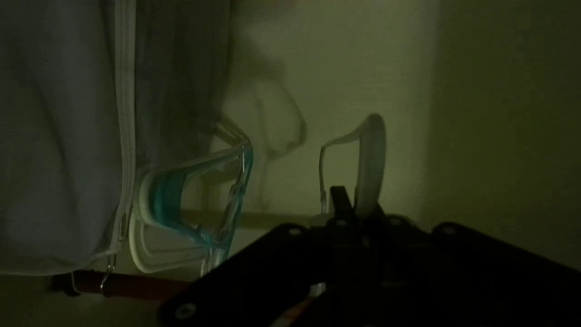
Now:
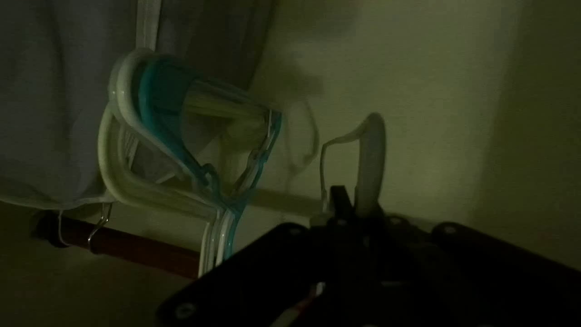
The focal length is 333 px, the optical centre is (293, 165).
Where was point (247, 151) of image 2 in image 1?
[227, 182]
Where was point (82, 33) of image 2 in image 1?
[76, 127]
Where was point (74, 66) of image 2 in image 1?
[73, 153]
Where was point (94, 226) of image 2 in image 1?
[104, 273]
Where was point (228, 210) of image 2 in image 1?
[218, 249]
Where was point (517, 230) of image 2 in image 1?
[460, 217]
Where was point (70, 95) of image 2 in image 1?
[73, 177]
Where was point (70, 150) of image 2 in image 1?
[78, 220]
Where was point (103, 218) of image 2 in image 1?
[110, 266]
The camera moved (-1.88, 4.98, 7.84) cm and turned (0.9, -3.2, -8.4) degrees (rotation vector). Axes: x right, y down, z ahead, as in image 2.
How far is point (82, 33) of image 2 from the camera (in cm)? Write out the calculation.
In image 1: (76, 127)
Lens distortion: small
Without the rotation = (76, 127) rotated by (-0.9, 3.2, 8.4) degrees = (109, 105)
Shift in y = 105 − 33 = 72 px
Pixels from centre = 105 − 165 = -60 px
Depth = (focal length × move down − pixels from centre × move ahead) ÷ shift = (333 × 4.98 − (-60) × 7.84) ÷ 72 = (1658.34 − (-470.4)) ÷ 72 = 2128.74 ÷ 72 = 29.6 cm
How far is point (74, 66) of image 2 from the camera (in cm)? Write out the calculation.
In image 1: (73, 153)
Lens distortion: small
Without the rotation = (73, 153) rotated by (-0.9, 3.2, 8.4) degrees = (103, 129)
Shift in y = 129 − 66 = 63 px
Pixels from centre = 129 − 165 = -36 px
Depth = (focal length × move down − pixels from centre × move ahead) ÷ shift = (333 × 4.98 − (-36) × 7.84) ÷ 63 = (1658.34 − (-282.24)) ÷ 63 = 1940.58 ÷ 63 = 30.8 cm
